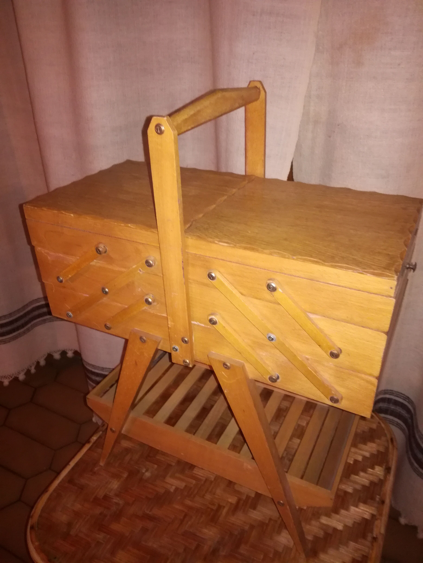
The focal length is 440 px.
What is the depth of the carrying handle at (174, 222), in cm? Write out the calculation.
Endpoints: (190, 101), (190, 365)
True size ≈ 32.9 cm
Apparent size = 365 − 101 = 264 px
Depth = focal length × true size / apparent size = 440 × 32.9 / 264 = 54.8 cm
